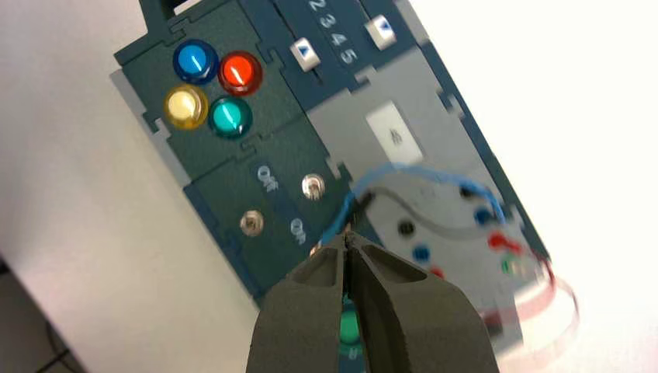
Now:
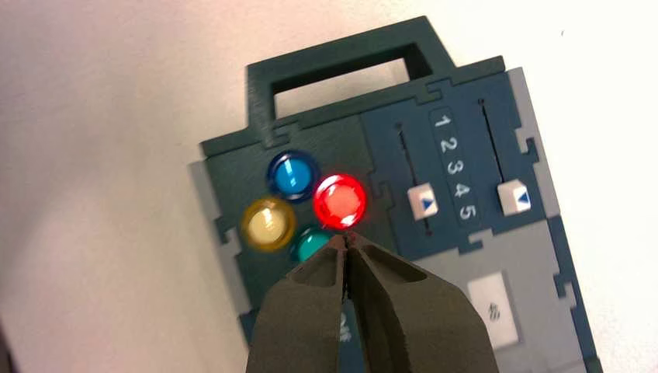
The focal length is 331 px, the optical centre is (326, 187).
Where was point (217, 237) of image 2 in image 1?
[147, 127]
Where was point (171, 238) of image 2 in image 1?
[134, 170]
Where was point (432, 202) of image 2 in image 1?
[308, 49]
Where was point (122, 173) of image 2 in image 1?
[79, 125]
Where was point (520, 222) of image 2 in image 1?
[394, 53]
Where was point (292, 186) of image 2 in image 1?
[195, 70]
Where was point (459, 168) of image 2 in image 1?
[331, 20]
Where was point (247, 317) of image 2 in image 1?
[190, 188]
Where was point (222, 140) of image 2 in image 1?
[130, 48]
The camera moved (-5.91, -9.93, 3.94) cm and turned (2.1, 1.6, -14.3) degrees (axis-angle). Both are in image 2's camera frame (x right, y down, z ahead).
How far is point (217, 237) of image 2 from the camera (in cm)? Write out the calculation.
Match in image 1: (147, 127)
Lens distortion: small
Corrected for the turn = (147, 127) rotated by (-2.1, -1.6, 14.3) degrees = (156, 95)
Parallax in y = 95 - 237 = -142 px
Pixels from centre = 95 - 187 = -92 px
Depth = (focal length * move down - pixels from centre * move ahead) / parallax = (331 * (-9.93) - (-92) * 3.94) / (-142) = (-3286.83 - (-362.48)) / (-142) = -2924.35 / (-142) = 20.6 cm
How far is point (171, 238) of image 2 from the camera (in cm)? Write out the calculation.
Match in image 1: (134, 170)
Lens distortion: small
Corrected for the turn = (134, 170) rotated by (-2.1, -1.6, 14.3) degrees = (131, 133)
Parallax in y = 133 - 238 = -105 px
Pixels from centre = 133 - 187 = -54 px
Depth = (focal length * move down - pixels from centre * move ahead) / parallax = (331 * (-9.93) - (-54) * 3.94) / (-105) = (-3286.83 - (-212.76)) / (-105) = -3074.07 / (-105) = 29.3 cm
